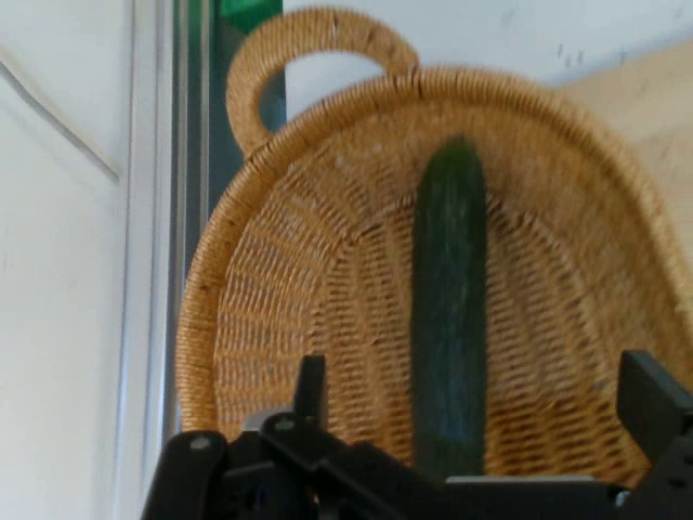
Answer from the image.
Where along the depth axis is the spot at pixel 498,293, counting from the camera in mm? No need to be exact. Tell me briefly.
From the lens, the spot at pixel 498,293 is about 355 millimetres away.

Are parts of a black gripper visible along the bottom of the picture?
Yes, black gripper parts can be seen at the bottom.

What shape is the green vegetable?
Long and roughly cylindrical

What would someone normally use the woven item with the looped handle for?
It is normally used for holding or carrying things such as food.

